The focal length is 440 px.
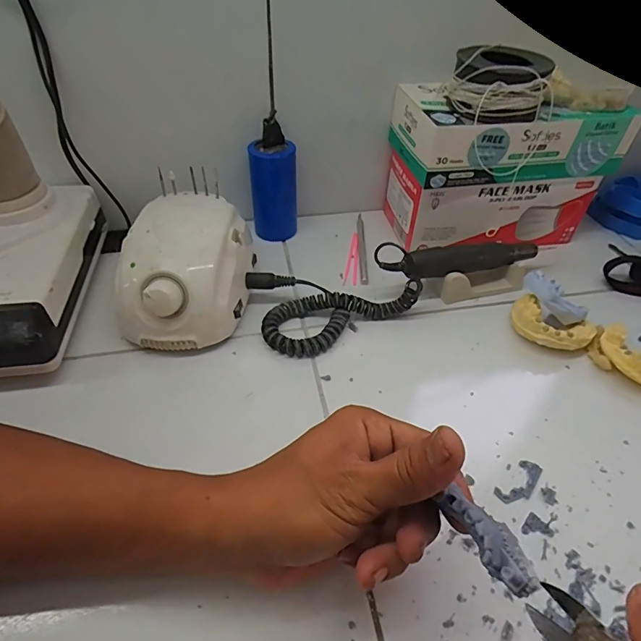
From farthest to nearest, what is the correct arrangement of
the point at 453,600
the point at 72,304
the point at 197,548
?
the point at 72,304 > the point at 453,600 > the point at 197,548

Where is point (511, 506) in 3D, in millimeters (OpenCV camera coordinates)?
(128, 125, 292)

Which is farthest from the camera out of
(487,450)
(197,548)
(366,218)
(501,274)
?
(366,218)

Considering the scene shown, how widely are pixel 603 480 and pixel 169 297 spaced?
1.128ft

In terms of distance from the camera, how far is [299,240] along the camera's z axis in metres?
0.506

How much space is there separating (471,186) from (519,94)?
87 millimetres

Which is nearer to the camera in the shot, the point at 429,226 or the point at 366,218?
the point at 429,226

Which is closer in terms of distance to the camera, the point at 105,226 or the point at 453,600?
the point at 453,600

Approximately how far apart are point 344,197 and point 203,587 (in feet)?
1.397

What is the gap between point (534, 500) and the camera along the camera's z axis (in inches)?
11.58

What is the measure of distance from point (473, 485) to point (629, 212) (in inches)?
15.26

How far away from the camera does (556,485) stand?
11.86 inches

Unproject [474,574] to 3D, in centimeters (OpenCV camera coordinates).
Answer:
(9.3, 15.3, 26.3)

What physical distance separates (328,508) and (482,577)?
0.125m

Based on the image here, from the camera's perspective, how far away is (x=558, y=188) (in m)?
0.447

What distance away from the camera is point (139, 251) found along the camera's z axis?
36.0 cm

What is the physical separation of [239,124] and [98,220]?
172mm

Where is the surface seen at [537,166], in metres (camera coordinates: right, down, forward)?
(0.209, -0.148, 0.420)

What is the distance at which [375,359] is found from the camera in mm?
382

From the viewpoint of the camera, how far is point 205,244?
37.1 cm

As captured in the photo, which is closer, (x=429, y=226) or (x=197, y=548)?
(x=197, y=548)

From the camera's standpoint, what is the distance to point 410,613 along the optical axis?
0.249 meters

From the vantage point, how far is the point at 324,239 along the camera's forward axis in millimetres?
507
